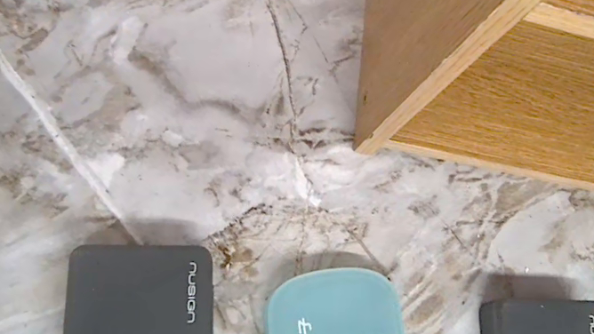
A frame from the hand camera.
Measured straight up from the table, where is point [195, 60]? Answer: 0.0 centimeters
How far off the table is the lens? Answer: 32.9 centimeters
